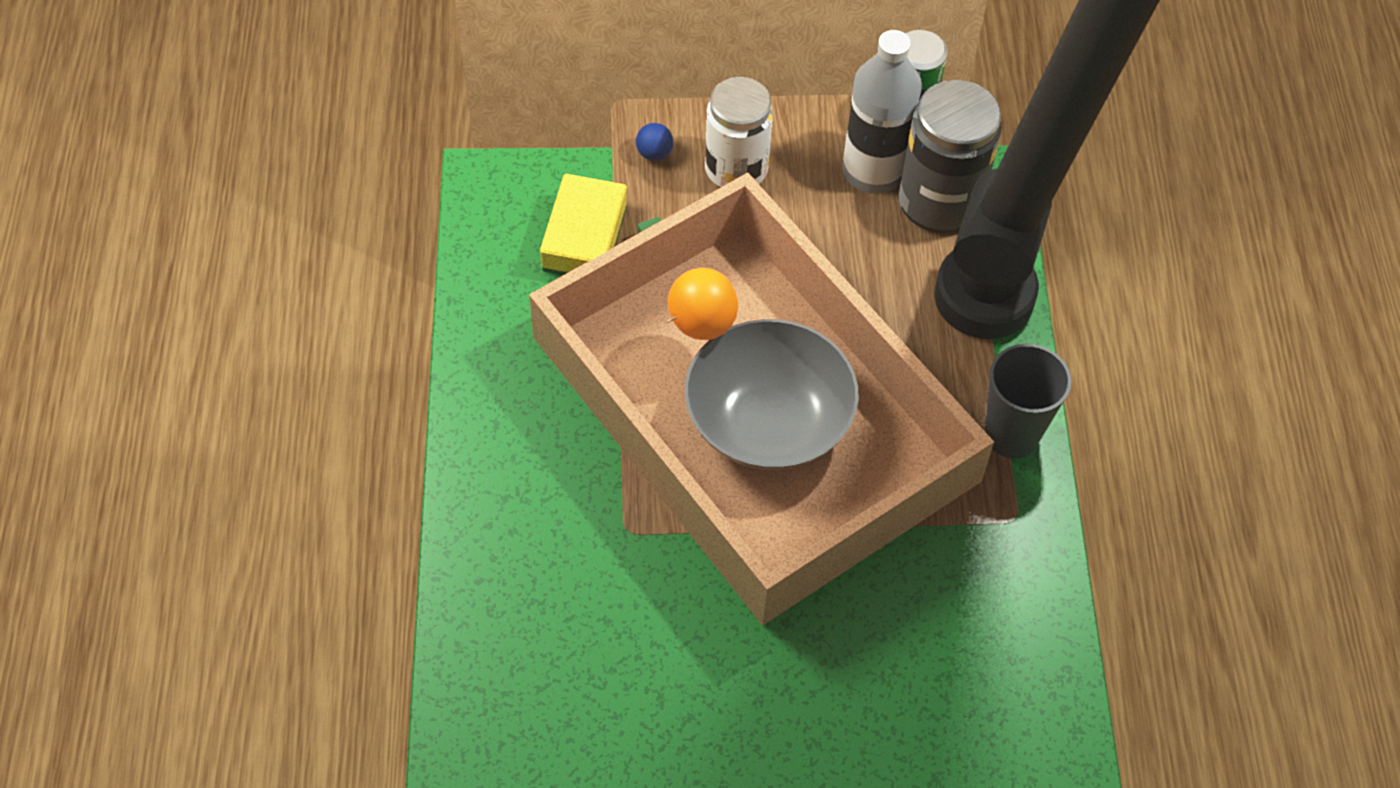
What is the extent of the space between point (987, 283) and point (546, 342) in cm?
43.0

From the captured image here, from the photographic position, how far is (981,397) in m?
1.828

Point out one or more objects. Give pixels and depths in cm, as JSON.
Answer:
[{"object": "jar", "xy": [948, 153], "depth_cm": 182.1}, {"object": "ball", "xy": [654, 141], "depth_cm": 194.1}]

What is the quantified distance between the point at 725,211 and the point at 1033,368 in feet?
1.147

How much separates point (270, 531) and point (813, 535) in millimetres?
1123

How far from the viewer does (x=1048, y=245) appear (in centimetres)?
290.4

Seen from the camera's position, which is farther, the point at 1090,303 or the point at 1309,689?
the point at 1090,303

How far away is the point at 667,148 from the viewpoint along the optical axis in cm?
194.9

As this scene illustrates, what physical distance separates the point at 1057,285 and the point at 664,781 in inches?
57.64

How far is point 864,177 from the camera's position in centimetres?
193.8

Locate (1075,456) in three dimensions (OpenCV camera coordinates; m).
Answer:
(0.543, 0.090, 2.705)

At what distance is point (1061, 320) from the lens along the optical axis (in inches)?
111.42

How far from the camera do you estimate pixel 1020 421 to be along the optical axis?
171.8 centimetres

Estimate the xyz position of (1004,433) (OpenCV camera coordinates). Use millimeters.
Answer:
(285, 37, 1752)

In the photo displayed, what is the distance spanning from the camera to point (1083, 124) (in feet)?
5.255

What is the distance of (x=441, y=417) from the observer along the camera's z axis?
1.802 m

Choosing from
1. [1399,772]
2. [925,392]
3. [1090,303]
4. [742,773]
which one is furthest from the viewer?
[1090,303]

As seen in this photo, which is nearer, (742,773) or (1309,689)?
(742,773)
